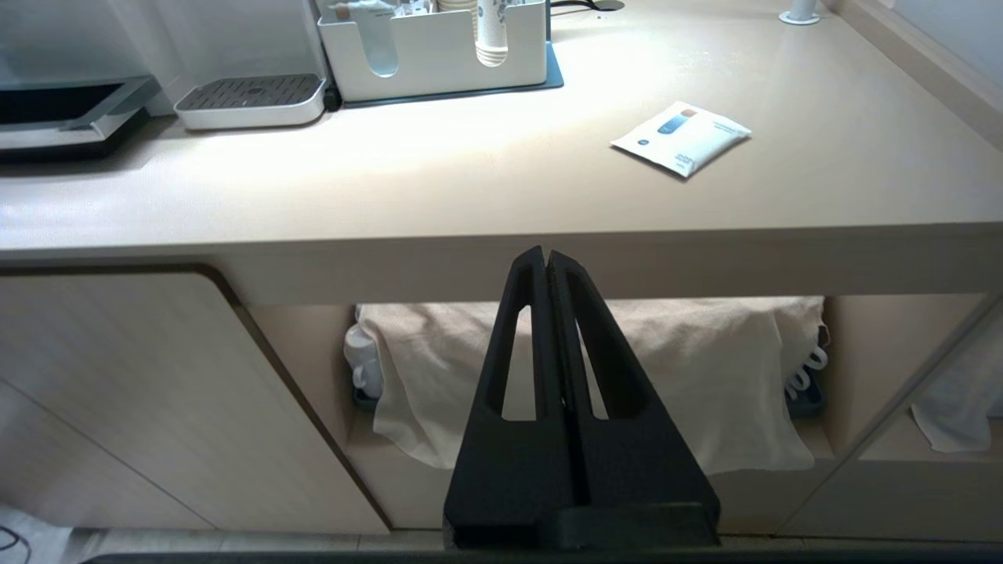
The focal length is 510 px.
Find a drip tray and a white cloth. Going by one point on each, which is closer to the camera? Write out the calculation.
Drip tray: at (252, 100), depth ≈ 66.3 cm
White cloth: at (722, 349), depth ≈ 77.0 cm
Depths: 66.3 < 77.0
Answer: drip tray
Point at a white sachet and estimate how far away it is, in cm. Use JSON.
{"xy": [687, 134], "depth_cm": 56.5}
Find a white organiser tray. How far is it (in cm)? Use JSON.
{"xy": [440, 67], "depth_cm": 66.1}
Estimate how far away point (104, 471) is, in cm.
95.2
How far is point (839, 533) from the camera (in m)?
1.060
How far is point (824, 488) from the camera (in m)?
0.898
